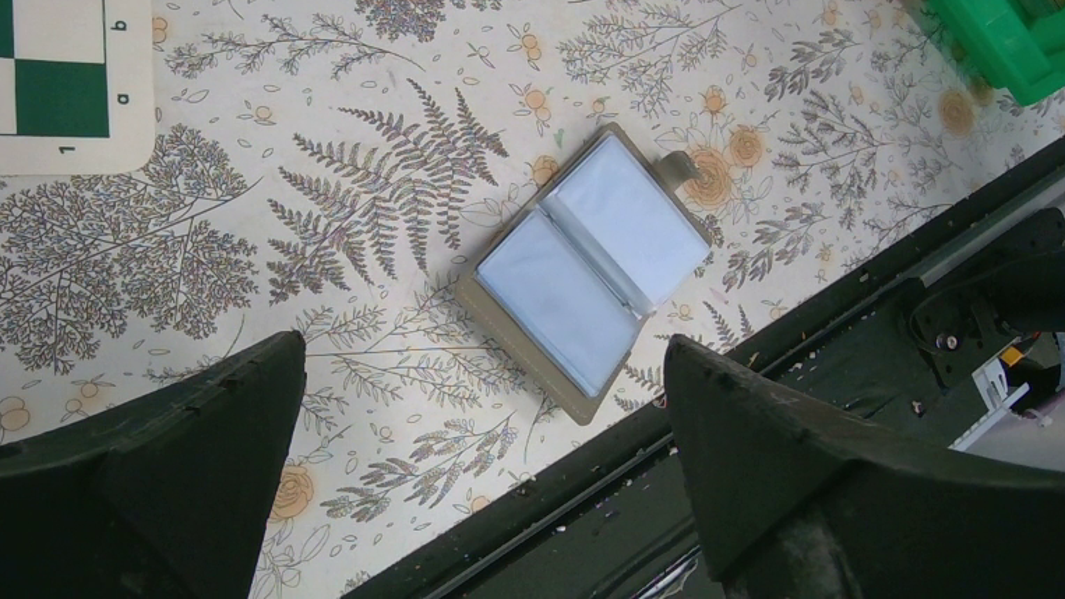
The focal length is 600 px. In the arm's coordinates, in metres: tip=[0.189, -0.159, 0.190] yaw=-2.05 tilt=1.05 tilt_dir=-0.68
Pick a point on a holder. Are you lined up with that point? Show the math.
Holder: at (561, 302)
Spot straight below the gripper: (375, 350)
Offset right in the image ≈ 0.098 m
Offset up in the image ≈ 0.026 m
Image right, in the arm's axes = (cos(yaw), sin(yaw)) = (cos(-2.05), sin(-2.05)) = (-0.461, -0.887)
Image up, in the arm's axes = (-sin(yaw), cos(yaw)) = (0.887, -0.461)
Move = offset right · image right + offset up · image up = 0.098 · (-0.461, -0.887) + 0.026 · (0.887, -0.461) = (-0.022, -0.099) m
Target = tip + move = (0.189, -0.159) + (-0.022, -0.099) = (0.167, -0.258) m
Distance to move = √((-0.022)² + (-0.099)²) = 0.101 m
Lined up (within 0.02 m)? 0.101 ≥ 0.02, so no
